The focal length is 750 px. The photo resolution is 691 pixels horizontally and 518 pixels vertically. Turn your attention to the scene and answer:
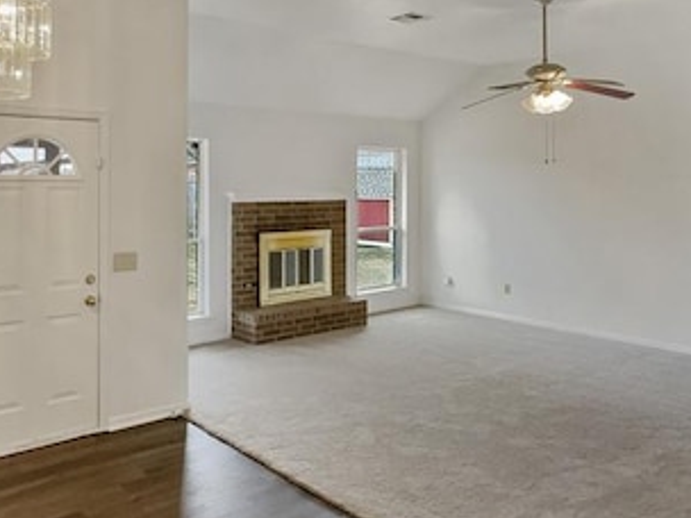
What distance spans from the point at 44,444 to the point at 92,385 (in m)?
0.47

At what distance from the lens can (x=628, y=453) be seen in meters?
4.54

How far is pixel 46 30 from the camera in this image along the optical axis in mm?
2852

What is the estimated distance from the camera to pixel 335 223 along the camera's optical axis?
8.91m

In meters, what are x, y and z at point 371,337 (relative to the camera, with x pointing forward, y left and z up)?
(7.99, -0.26, -0.84)

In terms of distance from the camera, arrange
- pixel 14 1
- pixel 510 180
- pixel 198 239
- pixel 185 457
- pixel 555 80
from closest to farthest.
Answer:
pixel 14 1 → pixel 185 457 → pixel 555 80 → pixel 198 239 → pixel 510 180

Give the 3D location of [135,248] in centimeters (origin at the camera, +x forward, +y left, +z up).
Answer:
(475, 135, 6)

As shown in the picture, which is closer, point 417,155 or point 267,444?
point 267,444

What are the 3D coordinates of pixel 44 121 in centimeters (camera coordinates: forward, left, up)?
(428, 173, 78)

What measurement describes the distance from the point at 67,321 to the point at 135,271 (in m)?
0.56

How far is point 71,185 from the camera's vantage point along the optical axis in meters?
4.44

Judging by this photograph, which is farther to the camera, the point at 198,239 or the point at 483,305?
the point at 483,305

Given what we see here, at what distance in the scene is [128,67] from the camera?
4.66 meters

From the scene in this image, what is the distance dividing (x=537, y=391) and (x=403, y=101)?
4.47m

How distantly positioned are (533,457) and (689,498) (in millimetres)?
821

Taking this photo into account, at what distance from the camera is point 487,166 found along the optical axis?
30.7ft

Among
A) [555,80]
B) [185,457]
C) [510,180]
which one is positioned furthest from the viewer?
[510,180]

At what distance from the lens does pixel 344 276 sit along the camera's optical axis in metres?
8.97

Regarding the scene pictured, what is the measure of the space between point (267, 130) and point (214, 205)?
42.3 inches

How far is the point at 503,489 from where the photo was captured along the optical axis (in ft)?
12.7

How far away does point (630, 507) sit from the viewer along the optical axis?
371cm

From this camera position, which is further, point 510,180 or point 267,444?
point 510,180

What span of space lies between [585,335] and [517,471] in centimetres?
451
